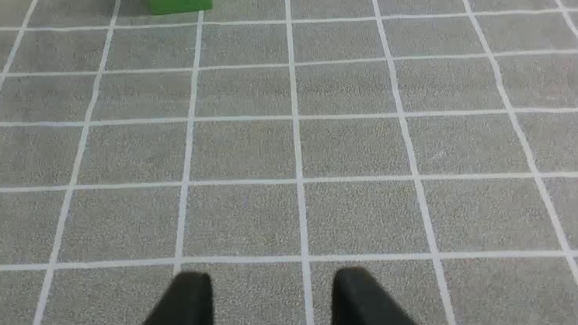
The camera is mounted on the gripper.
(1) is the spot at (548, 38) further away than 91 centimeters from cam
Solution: no
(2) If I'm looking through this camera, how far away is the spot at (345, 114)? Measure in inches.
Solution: It's about 13.0 inches away.
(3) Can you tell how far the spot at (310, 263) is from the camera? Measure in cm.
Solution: Looks like 26.9 centimeters.
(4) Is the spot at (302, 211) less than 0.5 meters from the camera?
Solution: yes
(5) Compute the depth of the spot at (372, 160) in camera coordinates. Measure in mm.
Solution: 308 millimeters from the camera.
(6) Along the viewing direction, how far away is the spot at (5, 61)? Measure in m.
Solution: The depth is 0.358 meters.
